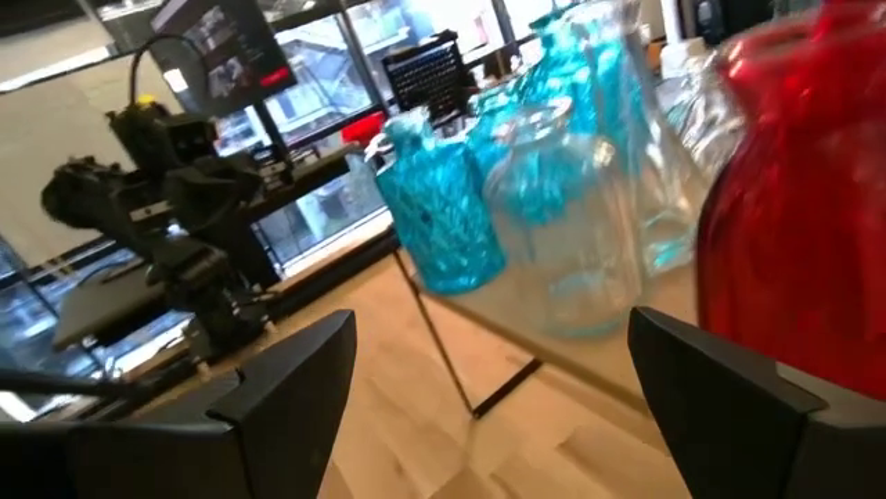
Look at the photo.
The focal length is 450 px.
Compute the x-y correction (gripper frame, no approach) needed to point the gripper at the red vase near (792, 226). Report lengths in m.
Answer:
Right by 0.073 m, up by 0.022 m.
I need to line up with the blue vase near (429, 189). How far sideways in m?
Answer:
Left by 0.024 m.
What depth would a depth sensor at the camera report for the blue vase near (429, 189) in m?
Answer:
0.261 m.
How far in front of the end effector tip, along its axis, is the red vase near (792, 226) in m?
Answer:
0.009 m.
